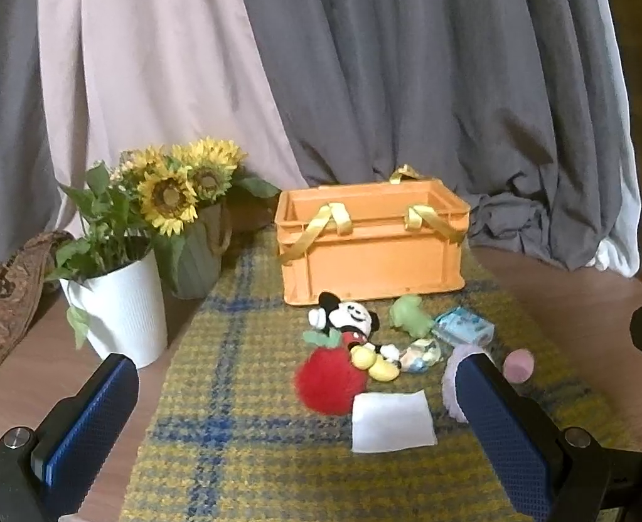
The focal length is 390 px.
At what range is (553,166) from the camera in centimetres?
62.3

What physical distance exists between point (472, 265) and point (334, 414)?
422 mm

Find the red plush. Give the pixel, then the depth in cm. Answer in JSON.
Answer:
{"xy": [330, 382], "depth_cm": 37.8}

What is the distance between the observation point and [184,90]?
2.152 feet

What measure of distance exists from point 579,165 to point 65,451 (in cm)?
74.1

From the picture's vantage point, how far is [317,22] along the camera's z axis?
22.51 inches

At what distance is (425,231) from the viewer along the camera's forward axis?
1.795 ft

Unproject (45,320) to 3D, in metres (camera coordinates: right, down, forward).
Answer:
(-0.526, 0.120, 0.599)

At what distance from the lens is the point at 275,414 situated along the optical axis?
39.5cm

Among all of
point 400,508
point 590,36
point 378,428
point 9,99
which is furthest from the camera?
point 9,99

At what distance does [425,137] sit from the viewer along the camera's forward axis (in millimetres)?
678

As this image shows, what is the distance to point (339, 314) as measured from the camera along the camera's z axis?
480 millimetres

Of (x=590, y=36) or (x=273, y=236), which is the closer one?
(x=590, y=36)

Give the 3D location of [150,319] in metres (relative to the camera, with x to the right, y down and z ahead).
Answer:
(-0.224, 0.079, 0.472)

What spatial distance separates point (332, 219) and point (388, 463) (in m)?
0.329

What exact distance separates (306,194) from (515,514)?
1.953 feet

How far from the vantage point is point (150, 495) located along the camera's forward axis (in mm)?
288

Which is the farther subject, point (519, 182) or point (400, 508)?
point (519, 182)
